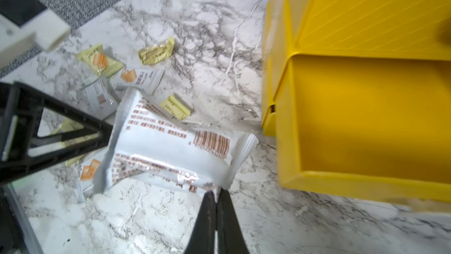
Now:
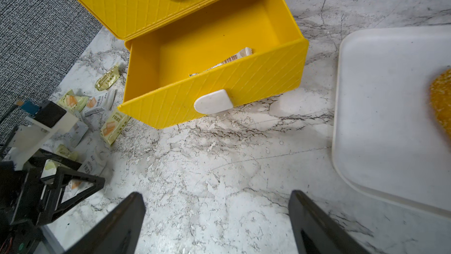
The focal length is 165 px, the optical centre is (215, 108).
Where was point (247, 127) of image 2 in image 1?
[354, 204]
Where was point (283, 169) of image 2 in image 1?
out of view
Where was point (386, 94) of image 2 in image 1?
out of view
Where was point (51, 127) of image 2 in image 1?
moved
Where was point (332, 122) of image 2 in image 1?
out of view
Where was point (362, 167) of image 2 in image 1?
out of view
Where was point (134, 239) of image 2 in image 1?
on the gripper
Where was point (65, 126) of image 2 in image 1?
moved
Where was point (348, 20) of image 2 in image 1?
out of view
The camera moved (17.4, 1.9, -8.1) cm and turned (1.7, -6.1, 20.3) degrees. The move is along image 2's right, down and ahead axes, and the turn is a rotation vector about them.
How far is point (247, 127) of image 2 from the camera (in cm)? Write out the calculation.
In image 1: (354, 204)
Lens distortion: small, but non-square pixels can throw off triangulation
Depth by eye ≈ 26.6 cm
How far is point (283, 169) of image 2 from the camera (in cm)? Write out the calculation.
In image 1: out of view, so can't triangulate
Depth by eye ≈ 22.3 cm
